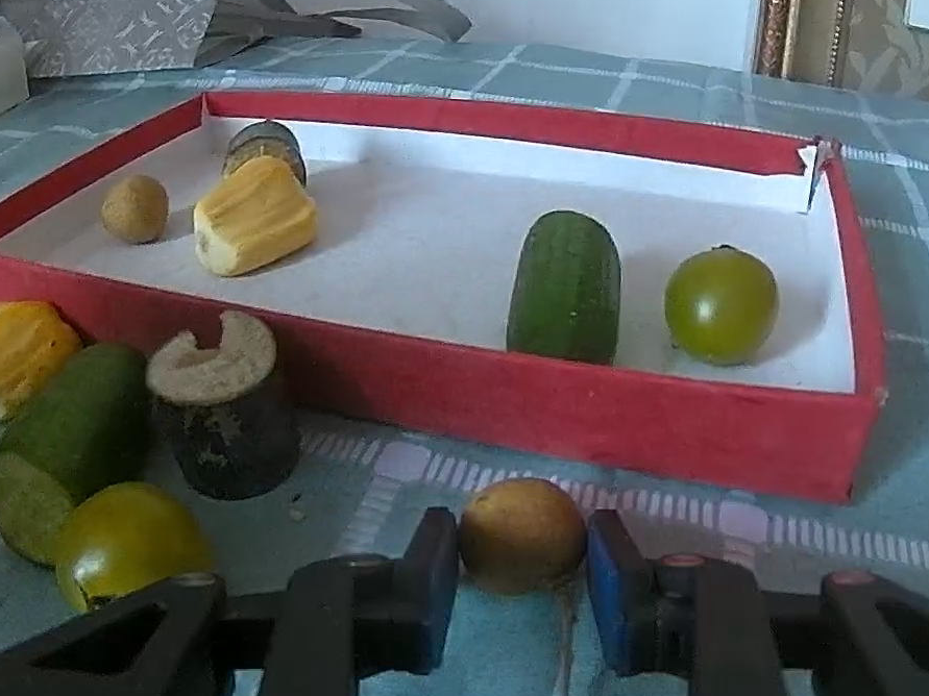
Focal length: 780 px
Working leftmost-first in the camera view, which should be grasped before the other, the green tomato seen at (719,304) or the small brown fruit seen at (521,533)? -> The small brown fruit
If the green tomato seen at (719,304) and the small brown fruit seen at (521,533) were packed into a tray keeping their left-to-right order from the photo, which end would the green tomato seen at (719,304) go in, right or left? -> Right
